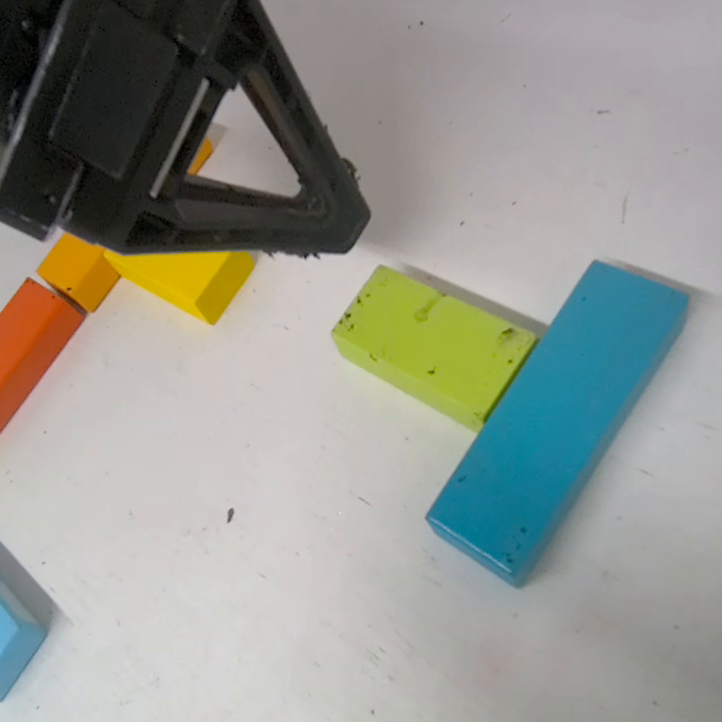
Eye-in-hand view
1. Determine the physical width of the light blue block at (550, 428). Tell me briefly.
The light blue block at (550, 428) is approximately 1.2in in width.
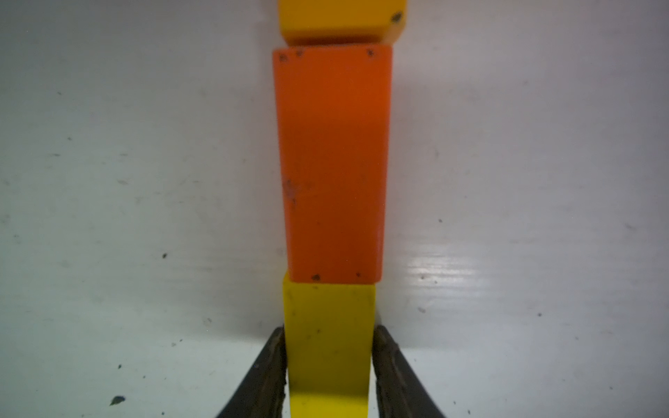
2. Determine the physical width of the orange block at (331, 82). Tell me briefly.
The orange block at (331, 82) is approximately 1.1in in width.
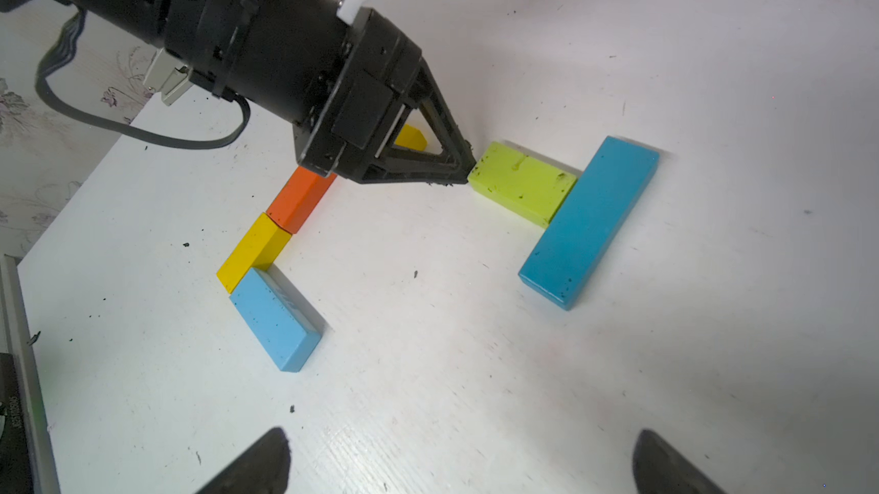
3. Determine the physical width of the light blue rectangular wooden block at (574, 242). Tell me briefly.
The light blue rectangular wooden block at (574, 242) is approximately 1.2in in width.
